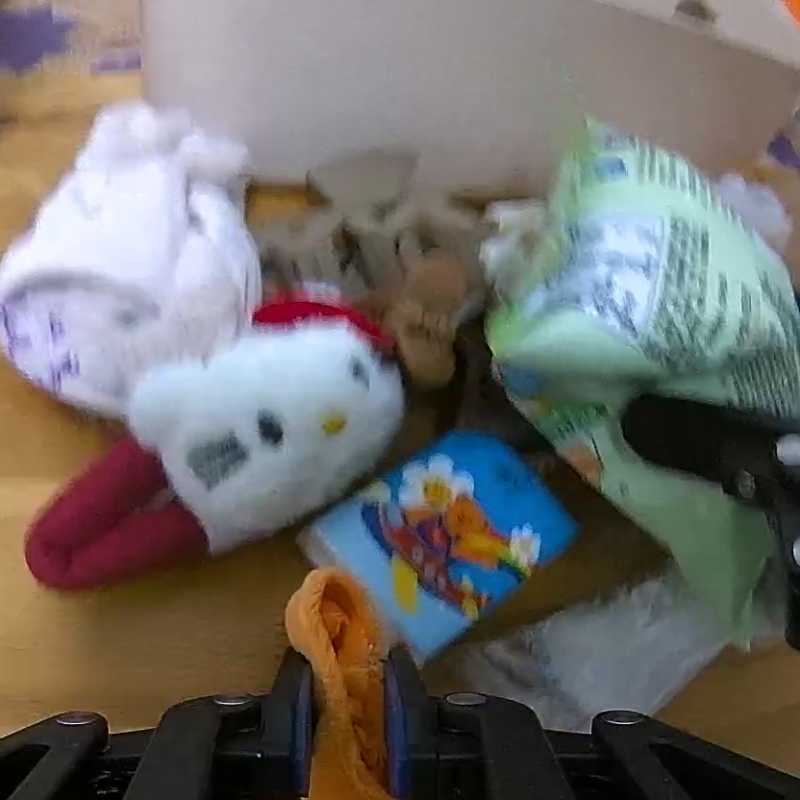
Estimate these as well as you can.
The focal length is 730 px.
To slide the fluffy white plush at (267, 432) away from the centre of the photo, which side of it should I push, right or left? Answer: right
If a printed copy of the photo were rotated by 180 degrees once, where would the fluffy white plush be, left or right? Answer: right
